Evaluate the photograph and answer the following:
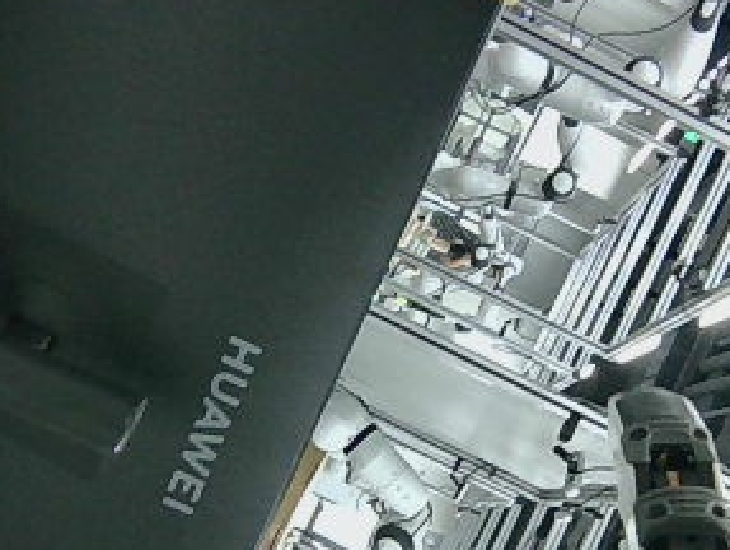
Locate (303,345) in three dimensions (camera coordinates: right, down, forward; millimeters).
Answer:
(-32, 37, 630)

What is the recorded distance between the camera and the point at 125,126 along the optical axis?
24.57 inches

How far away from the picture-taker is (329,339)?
62.8 cm

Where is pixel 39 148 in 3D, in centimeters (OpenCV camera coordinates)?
(-16.8, -6.4, 63.3)

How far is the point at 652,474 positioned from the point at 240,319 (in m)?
0.44

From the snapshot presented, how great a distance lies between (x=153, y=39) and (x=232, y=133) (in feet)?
0.20

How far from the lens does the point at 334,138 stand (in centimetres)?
61.4

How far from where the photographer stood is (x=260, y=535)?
2.118 ft

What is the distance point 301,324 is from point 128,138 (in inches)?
5.10

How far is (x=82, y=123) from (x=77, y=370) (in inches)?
5.17

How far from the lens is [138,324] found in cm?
64.2

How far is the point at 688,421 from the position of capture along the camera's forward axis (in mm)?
218

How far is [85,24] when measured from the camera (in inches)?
24.39

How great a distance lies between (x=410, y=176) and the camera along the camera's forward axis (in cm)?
61.0

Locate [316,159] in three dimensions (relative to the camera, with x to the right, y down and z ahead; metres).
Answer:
(-0.024, -0.059, 0.617)

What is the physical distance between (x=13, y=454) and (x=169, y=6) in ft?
0.85

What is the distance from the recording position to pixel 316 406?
0.63 metres
